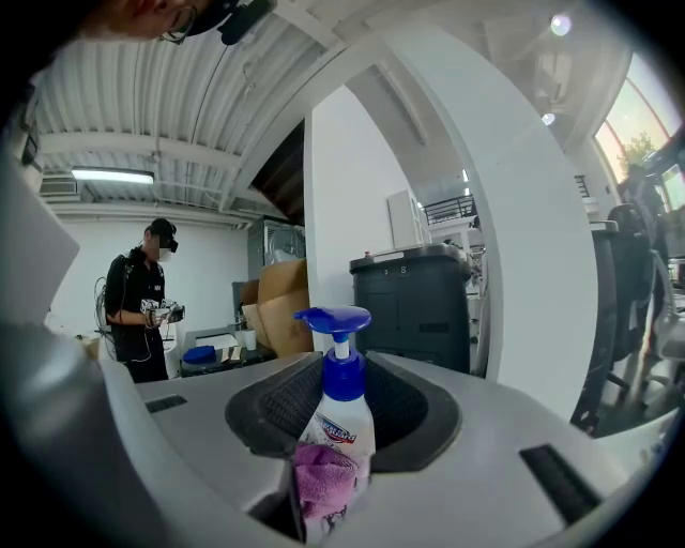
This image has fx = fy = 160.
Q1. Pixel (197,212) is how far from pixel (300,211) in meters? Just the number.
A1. 1.91

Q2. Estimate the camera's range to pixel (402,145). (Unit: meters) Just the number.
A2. 4.11

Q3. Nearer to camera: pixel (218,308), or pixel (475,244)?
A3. pixel (218,308)

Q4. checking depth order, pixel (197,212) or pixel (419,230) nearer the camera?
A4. pixel (419,230)

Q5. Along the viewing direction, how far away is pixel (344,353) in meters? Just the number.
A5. 0.10

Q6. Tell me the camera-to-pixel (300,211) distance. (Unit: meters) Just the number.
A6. 2.34

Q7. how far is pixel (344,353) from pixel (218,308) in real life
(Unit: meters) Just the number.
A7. 3.46

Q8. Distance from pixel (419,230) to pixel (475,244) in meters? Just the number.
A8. 3.94

